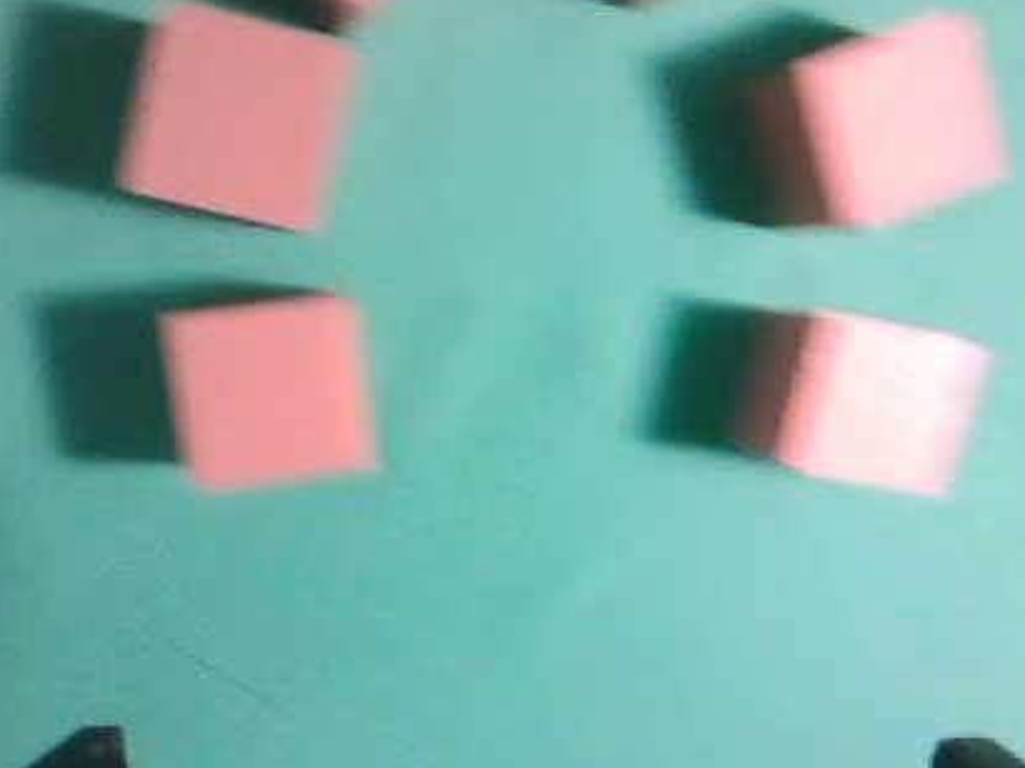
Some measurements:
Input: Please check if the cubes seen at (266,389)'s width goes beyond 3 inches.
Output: no
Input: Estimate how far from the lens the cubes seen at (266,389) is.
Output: about 21.7 centimeters
